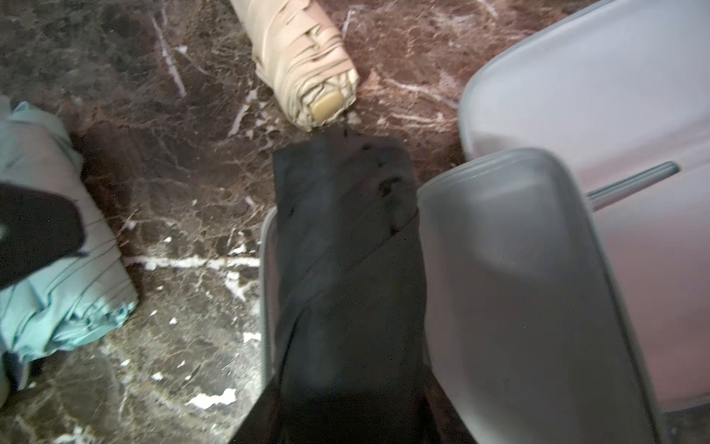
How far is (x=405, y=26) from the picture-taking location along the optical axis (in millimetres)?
185

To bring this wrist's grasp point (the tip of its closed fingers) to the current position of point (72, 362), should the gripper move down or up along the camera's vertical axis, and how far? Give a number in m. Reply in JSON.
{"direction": "down", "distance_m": 0.039}

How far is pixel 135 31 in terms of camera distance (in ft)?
0.72

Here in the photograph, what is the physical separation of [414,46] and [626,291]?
194 millimetres

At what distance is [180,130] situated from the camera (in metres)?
0.20

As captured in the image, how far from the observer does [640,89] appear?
15.0cm

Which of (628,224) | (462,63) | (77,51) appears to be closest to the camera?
(628,224)

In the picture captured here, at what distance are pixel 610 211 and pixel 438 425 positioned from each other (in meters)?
0.16

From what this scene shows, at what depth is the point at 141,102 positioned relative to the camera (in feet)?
0.68

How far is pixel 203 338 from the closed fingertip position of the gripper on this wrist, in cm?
13.0

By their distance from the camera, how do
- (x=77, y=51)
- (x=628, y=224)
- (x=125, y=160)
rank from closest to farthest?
(x=628, y=224), (x=125, y=160), (x=77, y=51)

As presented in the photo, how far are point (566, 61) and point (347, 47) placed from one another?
5.77 inches

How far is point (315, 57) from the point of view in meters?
0.14

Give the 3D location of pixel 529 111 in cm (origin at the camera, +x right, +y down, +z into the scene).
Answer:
(11.4, -7.0, 15.9)

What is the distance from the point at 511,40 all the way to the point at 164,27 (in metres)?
0.28

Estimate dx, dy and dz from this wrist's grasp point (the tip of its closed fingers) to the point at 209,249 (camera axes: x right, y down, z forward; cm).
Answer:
(-10.4, -3.6, 8.5)

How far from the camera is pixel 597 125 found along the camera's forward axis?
0.15m

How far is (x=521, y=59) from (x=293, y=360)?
20.9cm

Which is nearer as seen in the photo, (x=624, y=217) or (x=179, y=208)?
(x=624, y=217)

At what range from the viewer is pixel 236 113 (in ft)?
0.63

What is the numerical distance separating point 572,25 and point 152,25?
32.3 cm

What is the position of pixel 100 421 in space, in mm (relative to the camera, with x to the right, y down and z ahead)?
(-175, 124, 172)

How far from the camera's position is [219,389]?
166 millimetres

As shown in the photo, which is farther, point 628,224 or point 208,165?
point 208,165

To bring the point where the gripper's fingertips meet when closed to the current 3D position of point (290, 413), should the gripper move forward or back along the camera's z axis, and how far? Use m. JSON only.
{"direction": "back", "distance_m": 0.033}

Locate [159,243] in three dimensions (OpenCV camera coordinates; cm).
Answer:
(-14.3, 1.1, 18.6)

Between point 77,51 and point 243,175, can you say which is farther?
point 77,51
